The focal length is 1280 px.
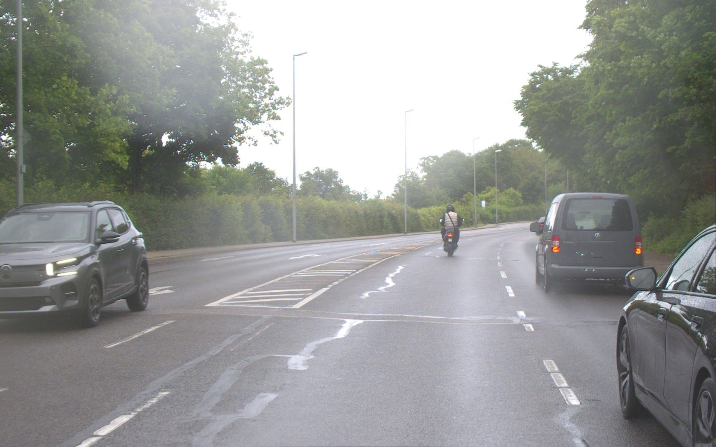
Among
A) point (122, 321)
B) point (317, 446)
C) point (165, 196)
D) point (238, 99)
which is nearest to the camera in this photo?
point (317, 446)

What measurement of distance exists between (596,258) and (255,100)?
1298 inches

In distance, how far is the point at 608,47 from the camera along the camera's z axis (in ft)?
144

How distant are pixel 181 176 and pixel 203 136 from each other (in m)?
7.42

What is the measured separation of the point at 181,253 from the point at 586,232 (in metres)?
25.6

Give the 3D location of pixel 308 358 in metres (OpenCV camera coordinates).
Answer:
(-0.48, 1.41, 13.03)

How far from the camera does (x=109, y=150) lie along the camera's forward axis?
42.4m

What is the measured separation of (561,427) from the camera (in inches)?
360

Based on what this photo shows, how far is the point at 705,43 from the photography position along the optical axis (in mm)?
36142

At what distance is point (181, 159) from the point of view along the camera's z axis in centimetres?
5422

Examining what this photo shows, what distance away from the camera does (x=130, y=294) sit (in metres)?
16.6

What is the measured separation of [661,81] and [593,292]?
16937mm

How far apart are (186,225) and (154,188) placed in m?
2.37

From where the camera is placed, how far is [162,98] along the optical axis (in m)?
47.2

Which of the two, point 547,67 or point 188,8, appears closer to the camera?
point 188,8

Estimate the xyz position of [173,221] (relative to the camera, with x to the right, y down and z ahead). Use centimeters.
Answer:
(-706, 8, 4948)

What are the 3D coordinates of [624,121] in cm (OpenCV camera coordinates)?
(926, -335, 4403)

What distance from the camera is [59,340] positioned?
14.9 meters

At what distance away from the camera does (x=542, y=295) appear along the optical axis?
22375mm

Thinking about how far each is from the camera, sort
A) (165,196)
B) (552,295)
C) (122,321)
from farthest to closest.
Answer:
(165,196), (552,295), (122,321)

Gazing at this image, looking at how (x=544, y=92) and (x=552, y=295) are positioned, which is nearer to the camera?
(x=552, y=295)

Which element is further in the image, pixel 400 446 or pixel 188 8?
pixel 188 8

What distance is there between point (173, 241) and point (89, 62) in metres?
11.5
